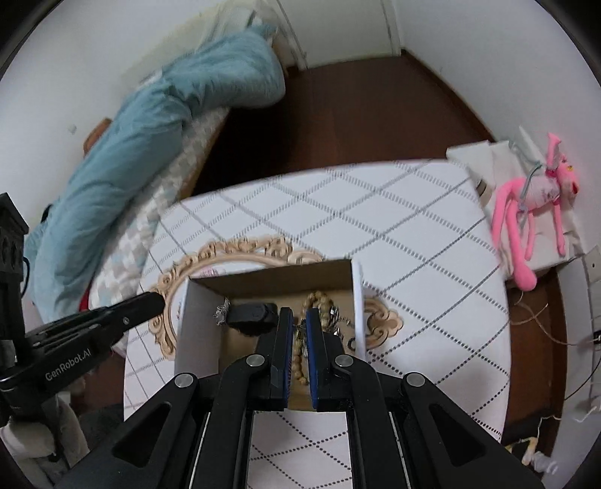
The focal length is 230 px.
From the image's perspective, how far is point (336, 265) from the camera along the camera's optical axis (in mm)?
197

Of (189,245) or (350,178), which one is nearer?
(350,178)

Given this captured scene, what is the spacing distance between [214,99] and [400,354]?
83.6 centimetres

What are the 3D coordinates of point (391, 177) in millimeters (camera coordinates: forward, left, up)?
(288, -128, 108)

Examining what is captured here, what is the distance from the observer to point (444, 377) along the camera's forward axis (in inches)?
6.82

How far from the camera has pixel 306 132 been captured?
1.115 metres

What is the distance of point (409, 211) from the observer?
0.854 feet

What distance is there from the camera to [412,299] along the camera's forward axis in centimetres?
21.9

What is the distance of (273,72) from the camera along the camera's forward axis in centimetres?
93.8

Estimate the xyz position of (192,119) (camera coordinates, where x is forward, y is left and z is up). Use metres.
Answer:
(0.608, 0.348, 0.446)

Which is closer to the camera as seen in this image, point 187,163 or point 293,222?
point 293,222

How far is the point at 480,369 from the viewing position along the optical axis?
159mm

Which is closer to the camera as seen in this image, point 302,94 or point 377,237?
point 377,237

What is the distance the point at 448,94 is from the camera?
0.915 metres

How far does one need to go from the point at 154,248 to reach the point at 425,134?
115.6cm

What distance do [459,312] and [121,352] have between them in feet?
1.943

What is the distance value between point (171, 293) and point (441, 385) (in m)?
0.391
